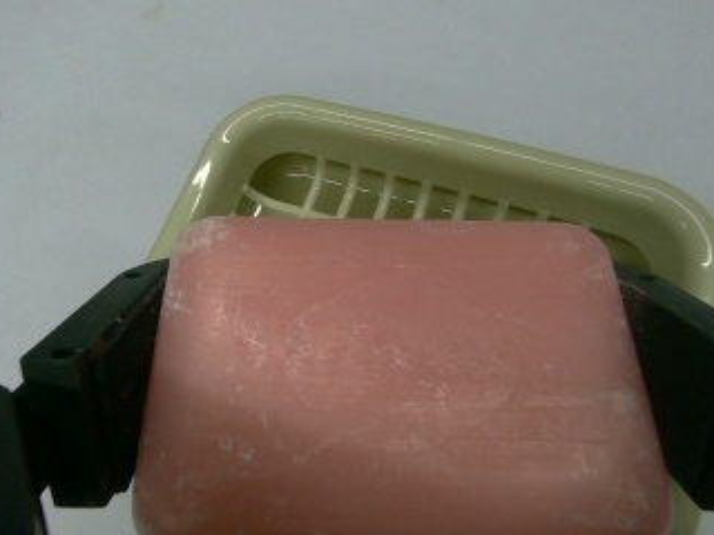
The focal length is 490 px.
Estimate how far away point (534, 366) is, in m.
0.067
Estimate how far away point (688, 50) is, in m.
0.153
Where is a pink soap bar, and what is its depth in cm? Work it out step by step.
Location: (398, 393)
Edge pixels: (152, 376), (639, 376)
Span in pixels = 639 − 152 = 487 px
Physical span ≈ 7.0 cm
Depth = focal length × physical span ÷ span in pixels = 490 × 7.0 ÷ 487 = 7.0 cm
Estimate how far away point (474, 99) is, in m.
0.157
